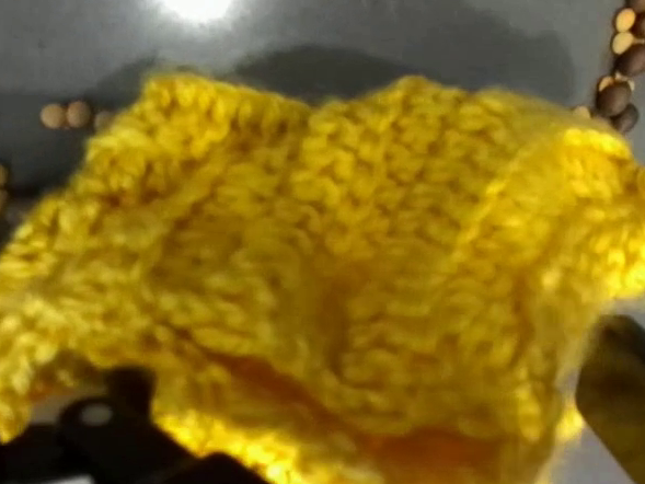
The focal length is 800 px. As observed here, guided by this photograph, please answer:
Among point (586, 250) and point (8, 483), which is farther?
point (586, 250)

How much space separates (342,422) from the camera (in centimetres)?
13.5

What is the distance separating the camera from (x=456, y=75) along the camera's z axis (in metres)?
0.210

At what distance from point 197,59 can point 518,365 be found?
9.0cm

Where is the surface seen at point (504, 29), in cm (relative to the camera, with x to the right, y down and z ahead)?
(4.6, -5.4, 21.4)

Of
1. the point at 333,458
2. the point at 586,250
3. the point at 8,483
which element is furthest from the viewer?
the point at 586,250

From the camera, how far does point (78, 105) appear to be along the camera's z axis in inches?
6.33

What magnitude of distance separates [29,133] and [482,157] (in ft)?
0.293

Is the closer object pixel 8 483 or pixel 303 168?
pixel 8 483

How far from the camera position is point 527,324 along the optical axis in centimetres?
14.5

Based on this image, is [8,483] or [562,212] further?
[562,212]

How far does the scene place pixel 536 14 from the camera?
217mm

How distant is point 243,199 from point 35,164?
4.6cm

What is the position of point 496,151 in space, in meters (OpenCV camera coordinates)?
(0.032, -0.017, 0.157)

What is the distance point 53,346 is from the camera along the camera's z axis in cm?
13.0

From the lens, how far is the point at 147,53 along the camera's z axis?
0.543 ft

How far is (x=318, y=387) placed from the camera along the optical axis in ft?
0.444

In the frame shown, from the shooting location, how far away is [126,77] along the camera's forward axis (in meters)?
0.165

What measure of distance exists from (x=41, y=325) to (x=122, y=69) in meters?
0.059

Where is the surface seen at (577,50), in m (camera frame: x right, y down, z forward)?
(0.069, -0.052, 0.230)

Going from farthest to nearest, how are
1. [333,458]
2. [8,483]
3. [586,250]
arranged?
1. [586,250]
2. [333,458]
3. [8,483]

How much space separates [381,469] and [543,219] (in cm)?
5.6

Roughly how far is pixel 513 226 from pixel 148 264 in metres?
0.067
